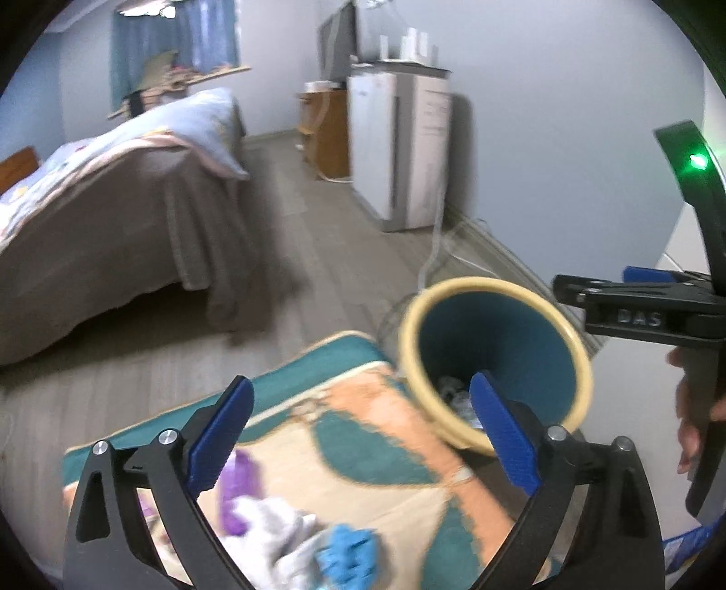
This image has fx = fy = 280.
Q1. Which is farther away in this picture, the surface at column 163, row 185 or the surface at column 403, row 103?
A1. the surface at column 403, row 103

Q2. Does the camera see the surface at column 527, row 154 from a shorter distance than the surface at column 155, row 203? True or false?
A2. false

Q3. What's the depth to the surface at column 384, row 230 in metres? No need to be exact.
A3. 0.99 metres

